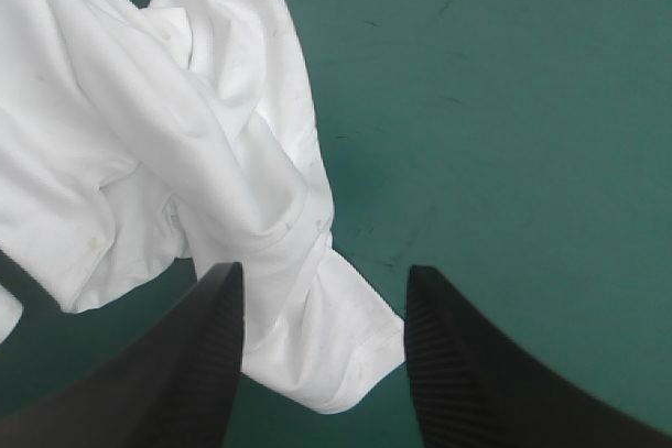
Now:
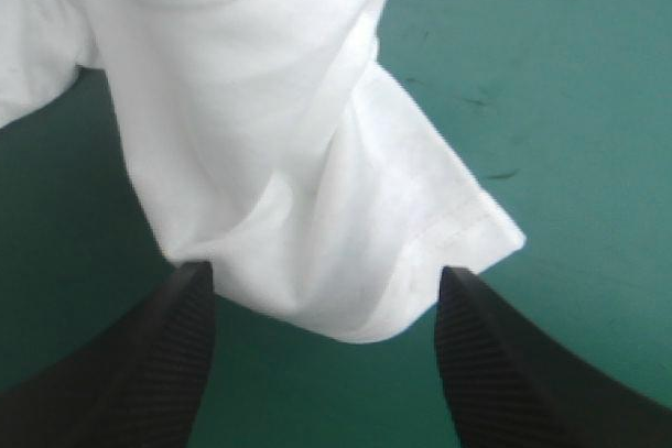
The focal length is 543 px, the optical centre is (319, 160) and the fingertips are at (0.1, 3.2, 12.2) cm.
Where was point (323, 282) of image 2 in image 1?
[308, 372]
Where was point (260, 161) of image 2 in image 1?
[272, 309]
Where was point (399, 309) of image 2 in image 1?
[353, 390]
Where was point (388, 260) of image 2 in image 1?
[344, 359]
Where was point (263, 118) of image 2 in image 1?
[274, 290]
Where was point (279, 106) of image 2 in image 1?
[280, 285]
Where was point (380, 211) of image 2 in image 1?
[338, 330]
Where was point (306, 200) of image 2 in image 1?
[296, 327]
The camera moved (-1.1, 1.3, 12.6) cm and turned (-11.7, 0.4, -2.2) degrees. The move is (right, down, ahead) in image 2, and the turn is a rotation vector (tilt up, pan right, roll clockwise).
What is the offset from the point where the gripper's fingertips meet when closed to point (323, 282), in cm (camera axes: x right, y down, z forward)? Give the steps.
Match in image 1: (308, 372)
Lens distortion: small, but there's too little parallax to triangulate reliably
Depth ~ 13.6 cm
Right of the camera = (x - centre x) * depth / focal length = (323 - 319) * 13.6 / 543 = 0.1 cm
Down from the camera = (y - centre y) * depth / focal length = (282 - 160) * 13.6 / 543 = 3.1 cm
From the fingertips = (right, down, depth) - fingertips = (0.1, 3.1, 13.6) - (0.1, 3.2, 12.2) = (0.0, -0.1, 1.4) cm
Would closing now pinch that exact spot? maybe
